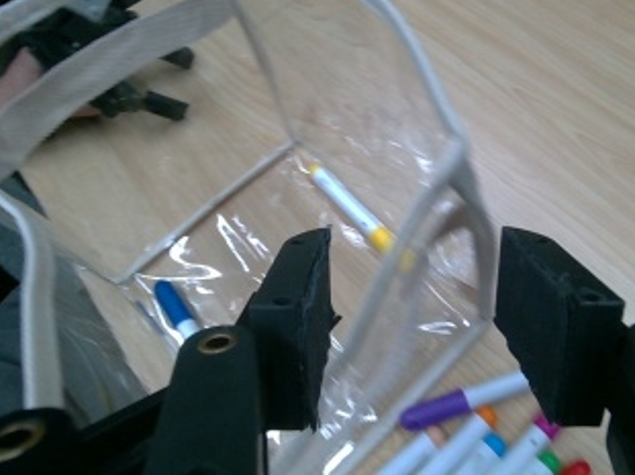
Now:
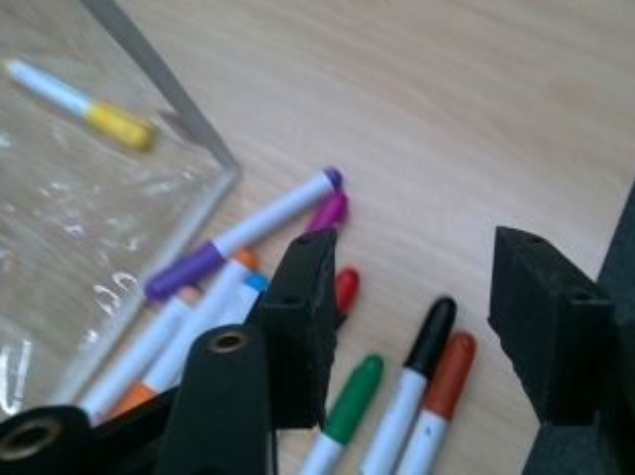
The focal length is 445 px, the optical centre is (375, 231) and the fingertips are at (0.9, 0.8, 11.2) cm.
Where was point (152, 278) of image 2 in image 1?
[406, 407]
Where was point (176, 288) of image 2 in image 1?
[426, 425]
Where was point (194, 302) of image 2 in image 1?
[440, 444]
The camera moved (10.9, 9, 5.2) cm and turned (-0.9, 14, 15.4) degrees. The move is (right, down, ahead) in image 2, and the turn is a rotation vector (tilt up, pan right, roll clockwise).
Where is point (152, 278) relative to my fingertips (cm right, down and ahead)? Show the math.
Match in image 1: (406, 407)
Lens distortion: small
Without the rotation = (406, 407) rotated by (0.9, -14, -15.4) degrees = (343, 399)
Disparity in x = 343 − 152 = 191 px
Pixels from centre = 343 − 375 = -32 px
Depth = (focal length × move right − pixels from centre × move ahead) ÷ disparity = (445 × 10.9 − (-32) × 5.2) ÷ 191 = (4850.5 − (-166.4)) ÷ 191 = 5016.9 ÷ 191 = 26.3 cm
Right of the camera = (x − centre x) × depth ÷ focal length = (152 − 375) × 26.3 ÷ 445 = -13.2 cm
Down from the camera = (y − centre y) × depth ÷ focal length = (278 − 231) × 26.3 ÷ 445 = 2.8 cm
From the fingertips = (right, down, depth) − fingertips = (-13.2, 2.8, 26.3) − (0.9, 0.8, 11.2) = (-14.1, 2.0, 15.1) cm
If I closed now, would that point be between the fingertips? no
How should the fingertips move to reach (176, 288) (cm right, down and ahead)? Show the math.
Match in image 1: (426, 425)
Lens distortion: small
Without the rotation = (426, 425) rotated by (0.9, -14, -15.4) degrees = (366, 409)
Disparity in x = 366 − 176 = 190 px
Pixels from centre = 366 − 375 = -9 px
Depth = (focal length × move right − pixels from centre × move ahead) ÷ disparity = (445 × 10.9 − (-9) × 5.2) ÷ 190 = (4850.5 − (-46.8)) ÷ 190 = 4897.3 ÷ 190 = 25.8 cm
Right of the camera = (x − centre x) × depth ÷ focal length = (176 − 375) × 25.8 ÷ 445 = -11.5 cm
Down from the camera = (y − centre y) × depth ÷ focal length = (288 − 231) × 25.8 ÷ 445 = 3.3 cm
From the fingertips = (right, down, depth) − fingertips = (-11.5, 3.3, 25.8) − (0.9, 0.8, 11.2) = (-12.4, 2.5, 14.6) cm
If I closed now, would that point be between the fingertips? no
